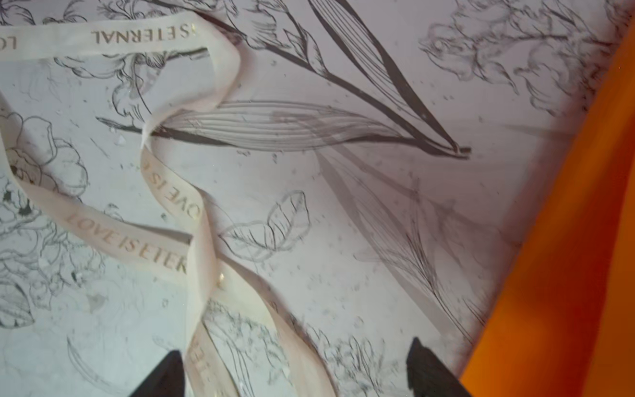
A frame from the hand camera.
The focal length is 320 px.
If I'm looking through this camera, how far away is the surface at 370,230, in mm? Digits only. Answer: 237
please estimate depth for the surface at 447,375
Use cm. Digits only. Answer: 8.4
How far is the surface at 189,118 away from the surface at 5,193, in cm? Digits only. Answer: 13.3
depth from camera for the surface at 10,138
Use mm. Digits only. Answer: 212
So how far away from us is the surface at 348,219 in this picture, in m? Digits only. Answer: 0.236
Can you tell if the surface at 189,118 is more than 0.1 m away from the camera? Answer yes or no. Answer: yes
